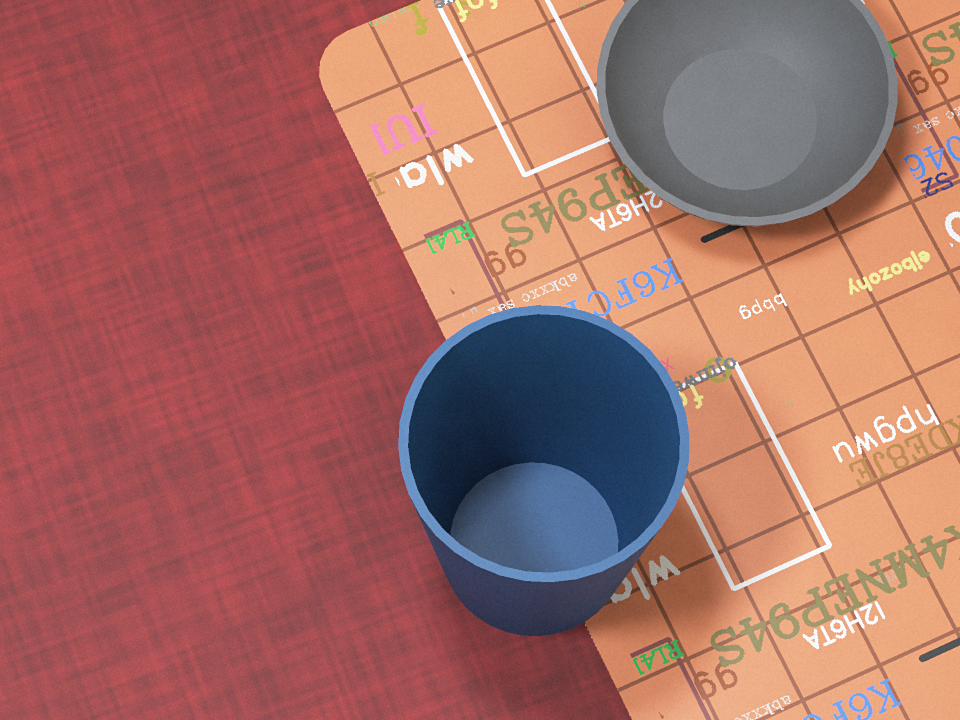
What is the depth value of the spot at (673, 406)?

Approximately 1.08 metres.

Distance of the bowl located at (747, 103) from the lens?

Somewhere near 1.23 metres.

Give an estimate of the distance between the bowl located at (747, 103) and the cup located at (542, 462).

That's roughly 0.15 metres.

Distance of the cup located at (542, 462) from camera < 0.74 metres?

no

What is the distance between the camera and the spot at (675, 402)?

Roughly 1.08 metres from the viewpoint.

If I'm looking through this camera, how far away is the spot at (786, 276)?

It's 1.22 metres away.

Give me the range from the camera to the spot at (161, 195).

Somewhere near 1.22 metres.

